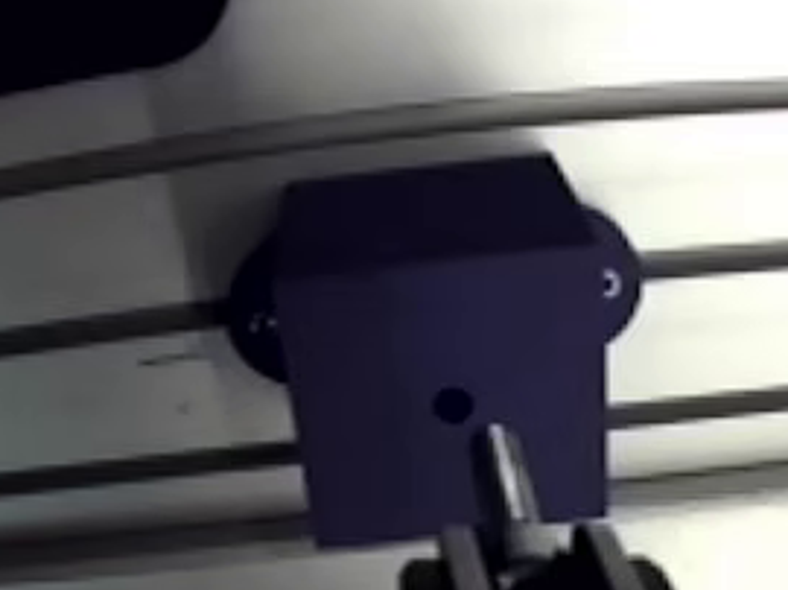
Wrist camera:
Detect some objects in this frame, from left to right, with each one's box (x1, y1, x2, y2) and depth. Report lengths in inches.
- black oval plate: [216, 207, 645, 383]; 12.5 in
- dark blue box: [274, 155, 607, 546]; 9.8 in

